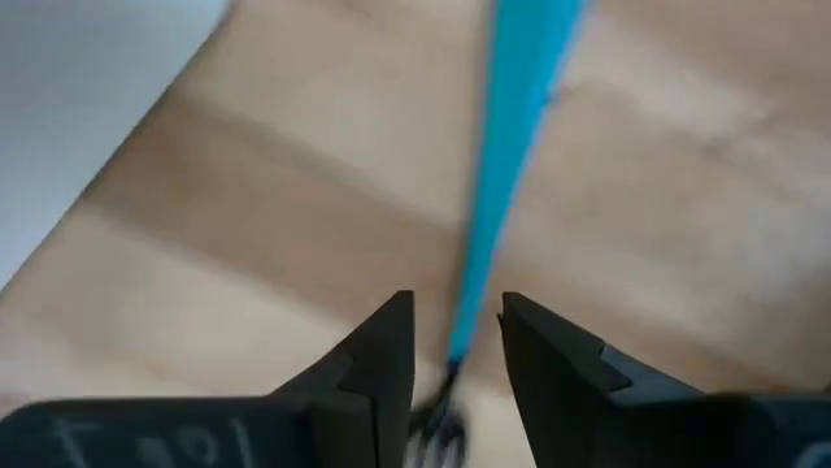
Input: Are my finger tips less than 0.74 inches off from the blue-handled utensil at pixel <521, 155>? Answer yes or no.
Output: no
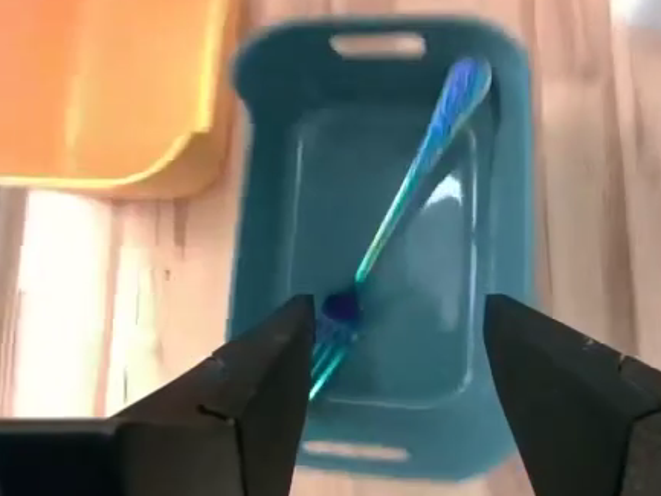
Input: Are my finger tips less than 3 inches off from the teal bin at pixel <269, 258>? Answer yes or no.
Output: no
